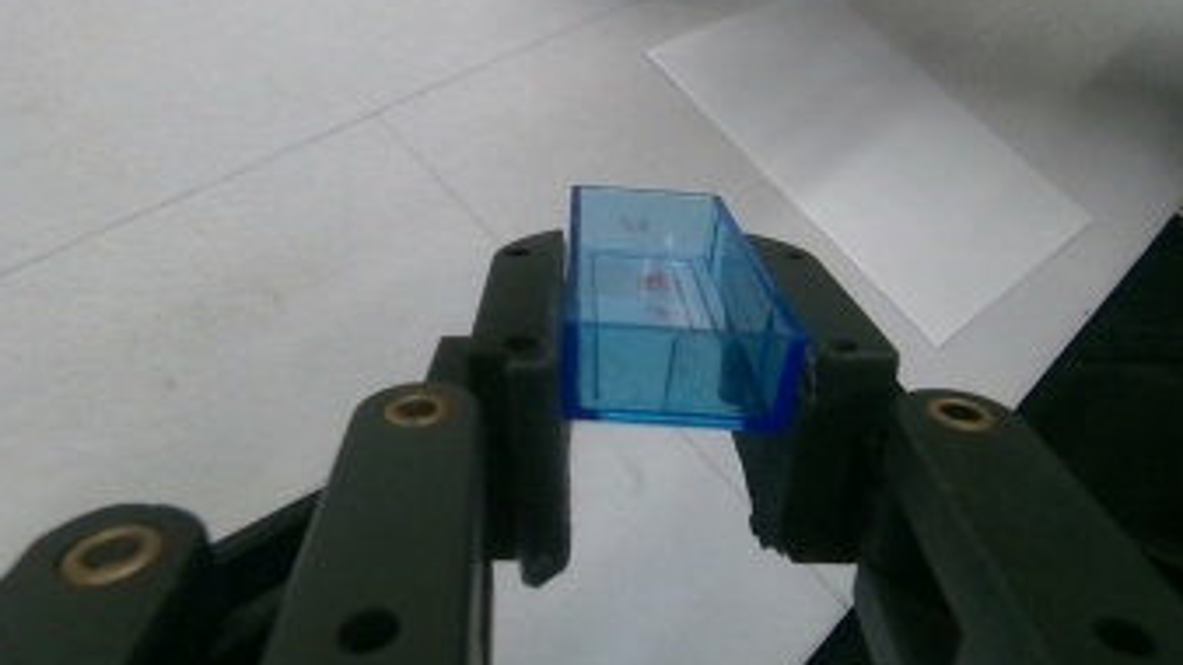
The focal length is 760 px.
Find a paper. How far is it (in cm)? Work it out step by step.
Position in the image: (911, 187)
Edges: (743, 14), (1011, 281)
Size in the image = √((1011 - 743)² + (281 - 14)²) = 378 px
True size ≈ 14.4 cm
Distance from the camera = focal length × true size / size in the image = 760 × 14.4 / 378 = 29.0 cm
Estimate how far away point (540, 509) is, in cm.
8.5
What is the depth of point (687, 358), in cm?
9.1
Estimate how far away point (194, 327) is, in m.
0.188
